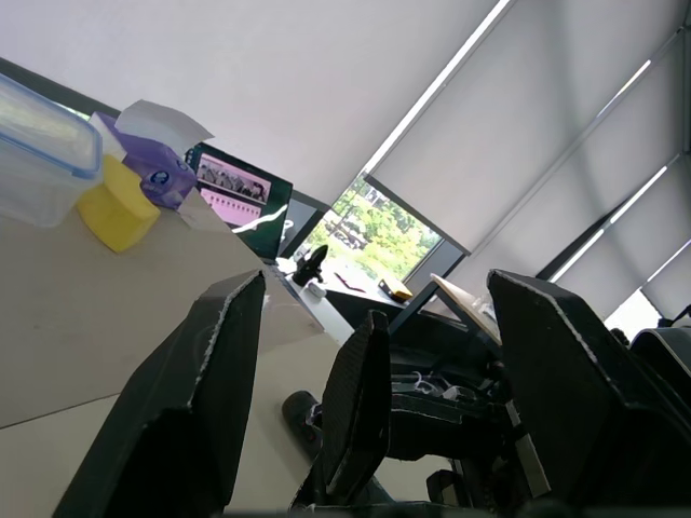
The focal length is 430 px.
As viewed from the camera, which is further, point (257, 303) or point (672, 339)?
point (672, 339)

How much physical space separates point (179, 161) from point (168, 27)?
0.973 feet

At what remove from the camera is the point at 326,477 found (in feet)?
0.39

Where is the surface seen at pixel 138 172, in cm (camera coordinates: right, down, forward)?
(-24.6, -10.1, 51.9)

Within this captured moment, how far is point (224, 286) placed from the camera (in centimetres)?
8.6

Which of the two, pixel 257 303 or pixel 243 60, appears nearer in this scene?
pixel 257 303

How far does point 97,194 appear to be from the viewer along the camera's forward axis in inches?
17.31

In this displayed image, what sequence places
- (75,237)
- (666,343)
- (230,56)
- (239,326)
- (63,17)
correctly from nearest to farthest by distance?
(239,326), (666,343), (75,237), (63,17), (230,56)

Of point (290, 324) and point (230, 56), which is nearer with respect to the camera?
point (290, 324)

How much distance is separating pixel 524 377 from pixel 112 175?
0.48 metres

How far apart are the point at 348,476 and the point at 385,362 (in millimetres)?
34

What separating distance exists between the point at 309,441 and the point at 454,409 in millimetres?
293

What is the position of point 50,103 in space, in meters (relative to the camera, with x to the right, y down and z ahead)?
(-0.276, -0.145, 0.404)

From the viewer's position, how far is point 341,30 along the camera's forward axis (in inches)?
38.16

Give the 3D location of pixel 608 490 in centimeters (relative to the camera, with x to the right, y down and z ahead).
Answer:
(4.0, 3.5, 6.3)

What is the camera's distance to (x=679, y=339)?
0.13m

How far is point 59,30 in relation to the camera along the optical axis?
22.93 inches

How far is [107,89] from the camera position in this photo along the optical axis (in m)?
0.67

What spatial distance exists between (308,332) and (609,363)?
1.826 ft

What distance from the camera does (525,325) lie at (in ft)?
0.28

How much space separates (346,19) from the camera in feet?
3.15

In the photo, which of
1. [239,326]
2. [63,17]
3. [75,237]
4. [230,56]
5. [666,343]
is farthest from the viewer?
[230,56]

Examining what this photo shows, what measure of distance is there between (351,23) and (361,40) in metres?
0.07
